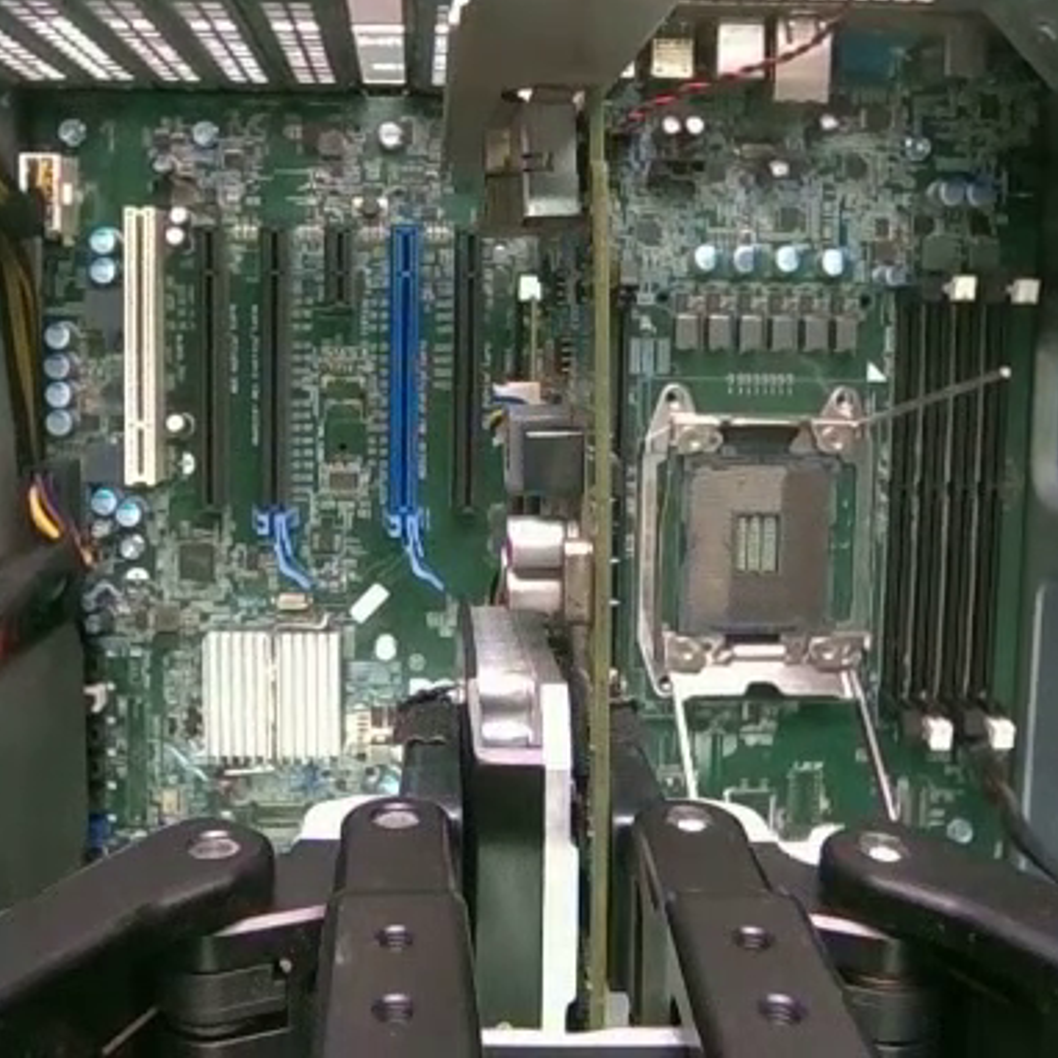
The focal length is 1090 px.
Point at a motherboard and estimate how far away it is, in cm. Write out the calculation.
Position in the image: (311, 366)
Opposite edges: (47, 447), (1022, 441)
Apparent size = √((1022 - 47)² + (447 - 441)²) = 975 px
Real size ≈ 31.9 cm
Distance = focal length × real size / apparent size = 1090 × 31.9 / 975 = 35.7 cm
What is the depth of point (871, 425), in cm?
35.7
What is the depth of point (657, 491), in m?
0.356
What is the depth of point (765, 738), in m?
0.364
